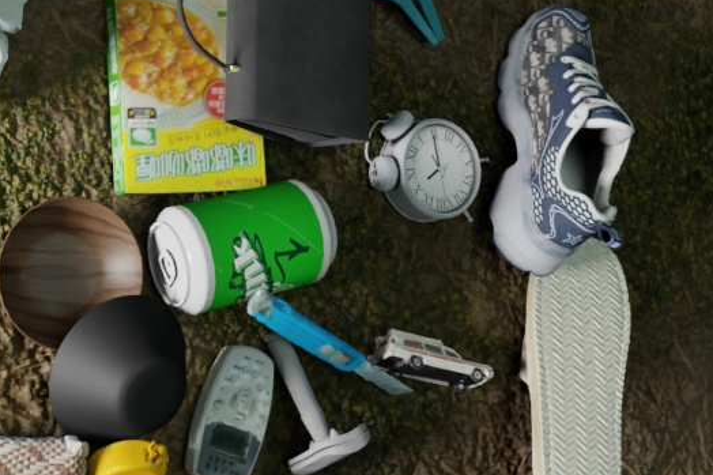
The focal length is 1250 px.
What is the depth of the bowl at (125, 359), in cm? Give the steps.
Opposite edges: (117, 297), (117, 440)
Real size across the line of sight ≈ 10.9 cm
Size in the image = 440 − 297 = 143 px
Depth = focal length × real size ÷ size in the image = 1250 × 10.9 ÷ 143 = 95.3 cm
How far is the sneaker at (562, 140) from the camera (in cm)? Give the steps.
Opposite edges: (562, 5), (545, 275)
Real size across the line of sight ≈ 25.0 cm
Size in the image = √((562 − 545)² + (275 − 5)²) = 271 px
Depth = focal length × real size ÷ size in the image = 1250 × 25.0 ÷ 271 = 115.3 cm
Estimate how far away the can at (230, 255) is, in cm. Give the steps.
Opposite edges: (149, 268), (335, 227)
Real size across the line of sight ≈ 15.6 cm
Size in the image = √((335 − 149)² + (268 − 227)²) = 190 px
Depth = focal length × real size ÷ size in the image = 1250 × 15.6 ÷ 190 = 102.6 cm
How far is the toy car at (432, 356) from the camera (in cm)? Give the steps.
Opposite edges: (375, 347), (492, 377)
Real size across the line of sight ≈ 10.8 cm
Size in the image = √((492 − 375)² + (377 − 347)²) = 121 px
Depth = focal length × real size ÷ size in the image = 1250 × 10.8 ÷ 121 = 111.6 cm
